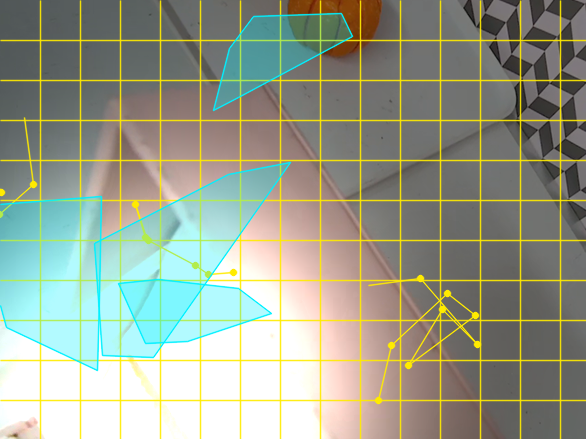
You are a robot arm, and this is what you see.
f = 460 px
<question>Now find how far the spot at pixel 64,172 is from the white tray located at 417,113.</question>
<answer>The real-world distance between the white tray located at 417,113 and the spot at pixel 64,172 is approximately 10.2 inches.</answer>
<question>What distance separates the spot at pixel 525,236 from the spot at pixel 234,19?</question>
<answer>The spot at pixel 234,19 lies at a distance from the spot at pixel 525,236 of about 12.0 inches.</answer>
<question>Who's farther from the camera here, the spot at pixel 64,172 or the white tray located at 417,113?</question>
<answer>Between the white tray located at 417,113 and the spot at pixel 64,172, the one that lies farther from the camera is the white tray located at 417,113.</answer>
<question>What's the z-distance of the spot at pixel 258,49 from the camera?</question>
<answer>From the viewpoint of this photo, the spot at pixel 258,49 is 15.6 inches away.</answer>
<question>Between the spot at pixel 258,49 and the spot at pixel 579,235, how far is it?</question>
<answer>The actual distance between the spot at pixel 579,235 and the spot at pixel 258,49 is close to 13.4 inches.</answer>
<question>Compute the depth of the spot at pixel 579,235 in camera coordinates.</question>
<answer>Measured from the camera, the spot at pixel 579,235 is 16.0 inches away.</answer>
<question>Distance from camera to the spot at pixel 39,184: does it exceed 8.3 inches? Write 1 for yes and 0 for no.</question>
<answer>1</answer>
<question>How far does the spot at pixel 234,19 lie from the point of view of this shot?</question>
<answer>Measured from the camera, the spot at pixel 234,19 is 15.8 inches away.</answer>
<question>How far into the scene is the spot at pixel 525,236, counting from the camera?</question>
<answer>Looking through the camera, the spot at pixel 525,236 is about 15.4 inches away.</answer>
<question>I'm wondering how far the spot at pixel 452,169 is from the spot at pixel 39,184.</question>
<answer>The vector from the spot at pixel 39,184 to the spot at pixel 452,169 has a length of 11.3 inches.</answer>
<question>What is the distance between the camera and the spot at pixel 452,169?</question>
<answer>Relative to the camera, the spot at pixel 452,169 sits at a depth of 15.8 inches.</answer>
